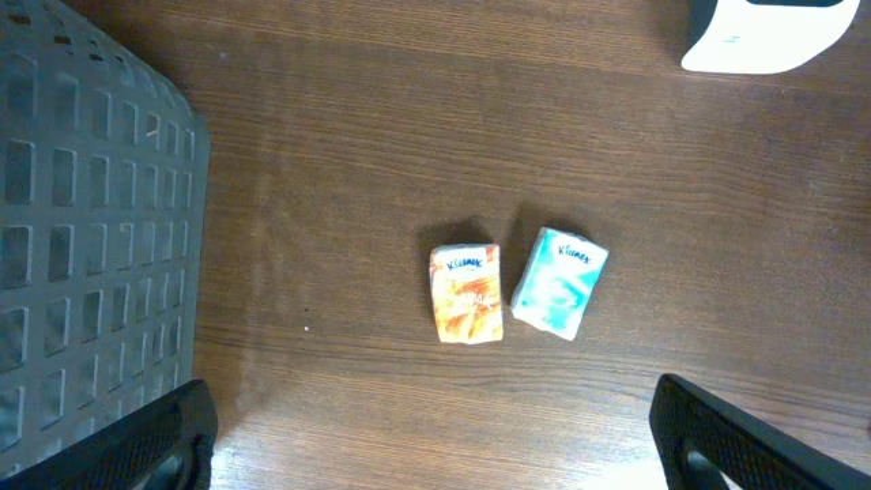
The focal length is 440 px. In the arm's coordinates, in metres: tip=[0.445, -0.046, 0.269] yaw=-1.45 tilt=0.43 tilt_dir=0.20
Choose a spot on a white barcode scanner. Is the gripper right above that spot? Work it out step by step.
White barcode scanner: at (754, 36)
Going straight down, the gripper lands at: (447, 281)
Error right in the picture ≈ 0.211 m
Error up in the picture ≈ 0.176 m
Picture right, in the arm's axes = (cos(yaw), sin(yaw)) = (cos(-1.45), sin(-1.45)) = (0.121, -0.993)
Picture up, in the arm's axes = (-sin(yaw), cos(yaw)) = (0.993, 0.121)
Move = error right · picture right + error up · picture up = 0.211 · (0.121, -0.993) + 0.176 · (0.993, 0.121) = (0.200, -0.188) m
New position = tip + move = (0.445, -0.046) + (0.200, -0.188) = (0.645, -0.234) m
Length of the move = √(0.200² + (-0.188)²) = 0.274 m
Lined up (within 0.02 m)? 0.274 ≥ 0.02, so no
